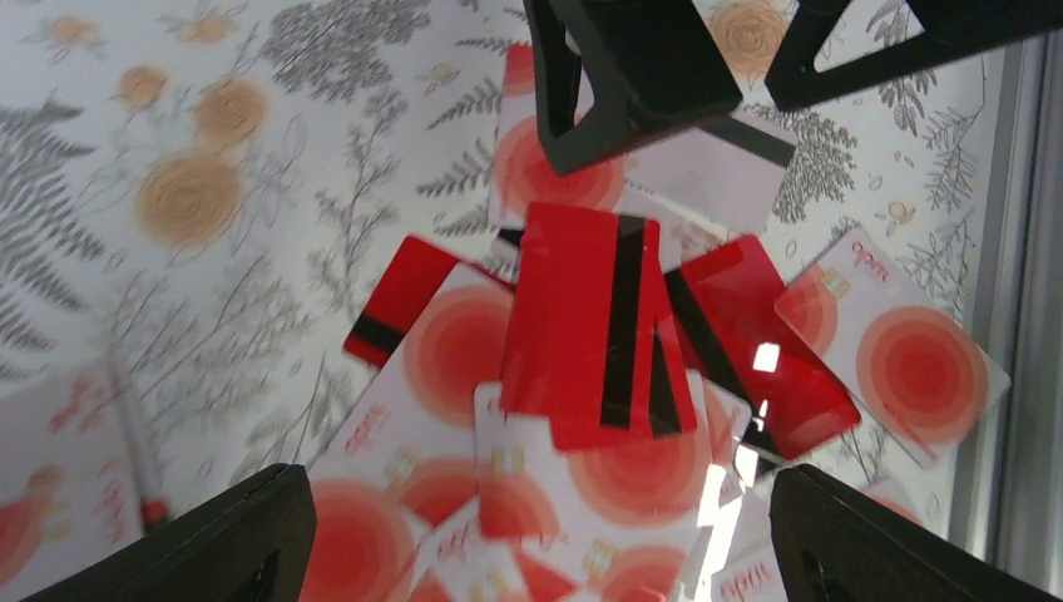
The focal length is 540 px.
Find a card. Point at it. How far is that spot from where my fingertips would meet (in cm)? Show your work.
Where the fingertips would meet: at (544, 495), depth ≈ 9.5 cm
Card: at (895, 348), depth ≈ 21.4 cm
Forward = object depth − fingertip depth = 21.4 − 9.5 = 11.9 cm
Right of the fingertips ≈ 14.2 cm
Down from the fingertips ≈ -1.5 cm
Straight-line distance = √(forward² + right² + down²) = √(11.9² + 14.2² + (-1.5)²) = 18.6 cm
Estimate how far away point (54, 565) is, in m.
0.184
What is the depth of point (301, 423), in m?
0.199
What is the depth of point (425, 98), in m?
0.232
